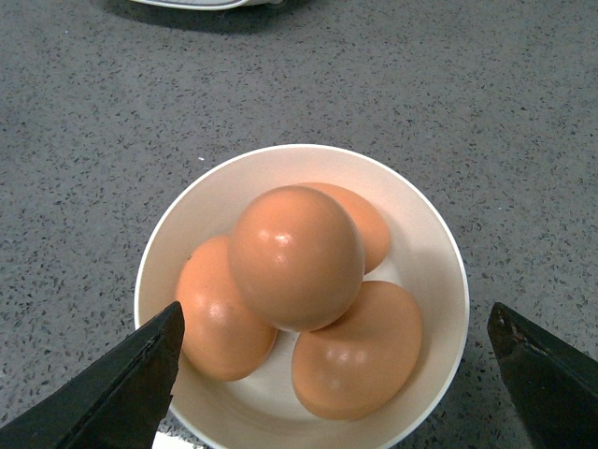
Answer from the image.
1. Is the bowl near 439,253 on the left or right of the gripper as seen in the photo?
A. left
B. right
B
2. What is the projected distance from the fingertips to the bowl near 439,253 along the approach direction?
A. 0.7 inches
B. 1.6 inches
B
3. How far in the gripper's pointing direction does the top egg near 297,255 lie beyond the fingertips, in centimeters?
0.7 centimeters.
